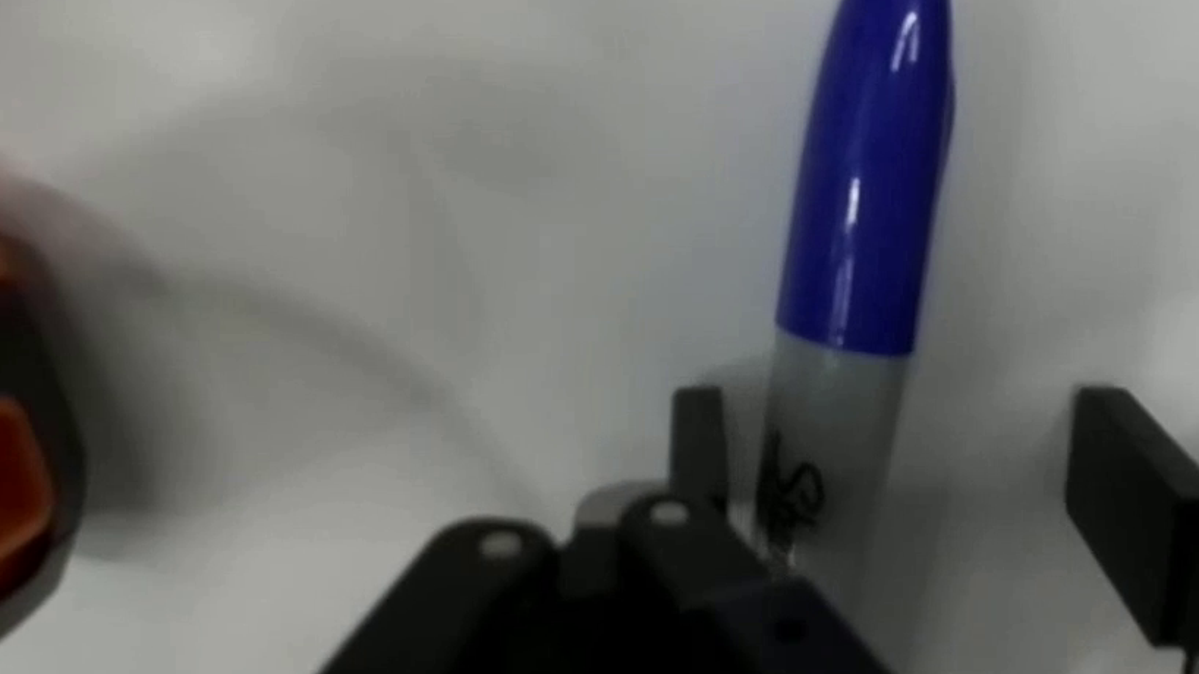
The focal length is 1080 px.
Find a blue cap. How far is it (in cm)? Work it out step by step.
Pixel: (884, 85)
Edge pixels: (805, 146), (940, 169)
Size in the image = √((940 − 805)² + (169 − 146)²) = 137 px
Physical size ≈ 1.8 cm
Depth = focal length × physical size ÷ size in the image = 1080 × 1.8 ÷ 137 = 14.2 cm
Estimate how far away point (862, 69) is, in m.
0.14
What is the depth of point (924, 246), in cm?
14.0
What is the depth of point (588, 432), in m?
0.16
